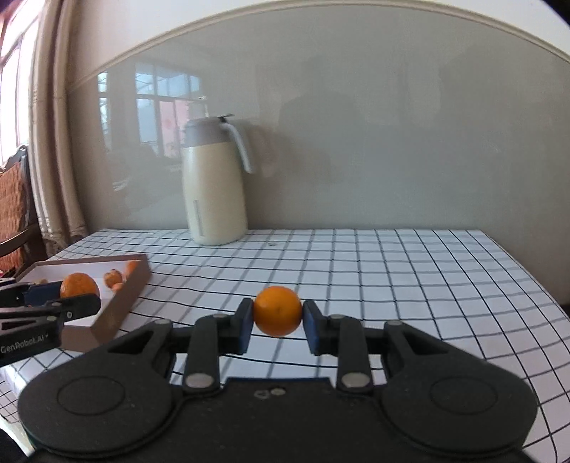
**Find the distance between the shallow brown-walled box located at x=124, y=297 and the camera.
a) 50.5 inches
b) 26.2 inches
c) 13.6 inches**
c

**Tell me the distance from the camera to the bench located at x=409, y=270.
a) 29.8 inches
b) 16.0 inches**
b

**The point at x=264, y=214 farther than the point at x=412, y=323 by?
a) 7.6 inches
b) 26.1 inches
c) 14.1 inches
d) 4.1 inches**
c

